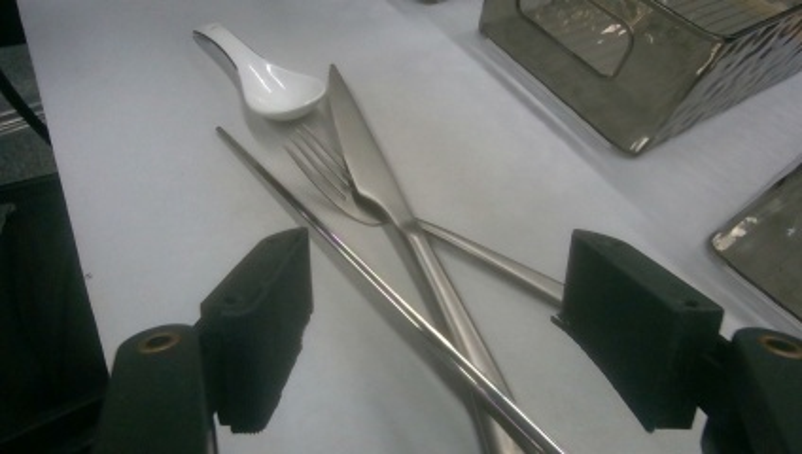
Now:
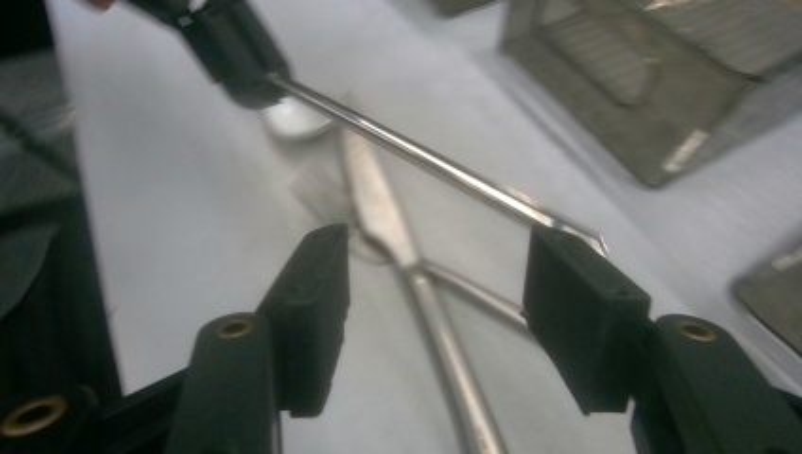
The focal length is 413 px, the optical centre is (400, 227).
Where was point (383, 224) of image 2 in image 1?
[376, 187]
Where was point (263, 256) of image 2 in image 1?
[253, 218]
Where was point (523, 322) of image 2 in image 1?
[518, 276]
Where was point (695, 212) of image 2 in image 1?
[670, 178]
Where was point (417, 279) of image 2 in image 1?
[411, 236]
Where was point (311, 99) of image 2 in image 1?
moved
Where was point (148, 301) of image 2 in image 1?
[129, 263]
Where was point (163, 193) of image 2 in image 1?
[143, 158]
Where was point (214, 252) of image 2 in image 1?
[200, 214]
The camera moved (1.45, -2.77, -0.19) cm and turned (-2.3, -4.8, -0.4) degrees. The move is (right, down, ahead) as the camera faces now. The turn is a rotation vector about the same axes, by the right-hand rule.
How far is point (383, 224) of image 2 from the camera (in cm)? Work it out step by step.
Same point in image 1: (376, 187)
Lens distortion: small
With the camera's turn undone = (376, 187) rotated by (2.3, 4.8, 0.4) degrees = (411, 170)
Disparity in y = 170 − 224 = -54 px
Pixels from centre = 170 − 227 = -57 px
Depth = (focal length × move down − pixels from centre × move ahead) / disparity = (413 × (-2.77) − (-57) × (-0.19)) / (-54) = (-1144.01 − 10.83) / (-54) = -1154.84 / (-54) = 21.4 cm
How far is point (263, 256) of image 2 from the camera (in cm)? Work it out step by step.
Same point in image 1: (253, 218)
Lens distortion: small
With the camera's turn undone = (253, 218) rotated by (2.3, 4.8, 0.4) degrees = (291, 201)
Disparity in y = 201 − 256 = -55 px
Pixels from centre = 201 − 227 = -26 px
Depth = (focal length × move down − pixels from centre × move ahead) / disparity = (413 × (-2.77) − (-26) × (-0.19)) / (-55) = (-1144.01 − 4.94) / (-55) = -1148.95 / (-55) = 20.9 cm
